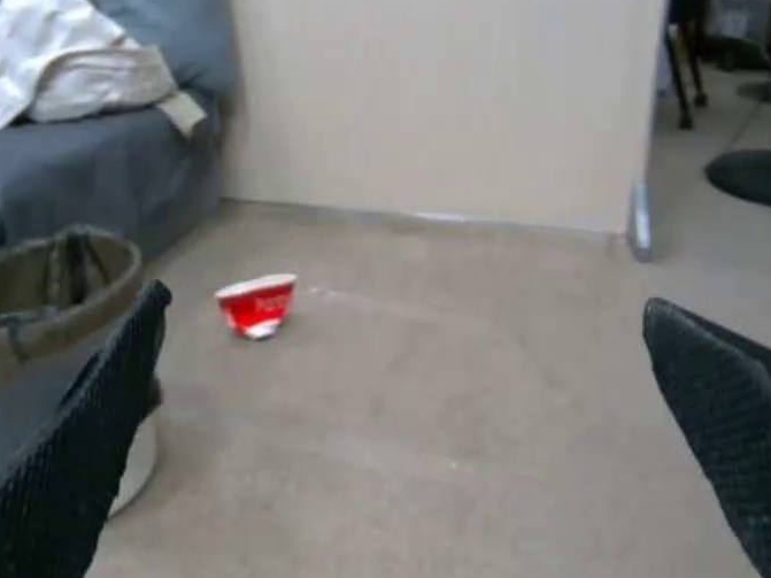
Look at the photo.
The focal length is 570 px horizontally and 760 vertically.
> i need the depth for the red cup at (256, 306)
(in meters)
Around 1.123m.
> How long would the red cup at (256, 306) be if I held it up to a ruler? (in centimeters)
My estimate is 13.5cm.
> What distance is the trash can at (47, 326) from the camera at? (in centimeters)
Close to 64.4cm.
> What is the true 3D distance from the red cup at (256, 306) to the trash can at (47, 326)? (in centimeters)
Looks like 50.2cm.
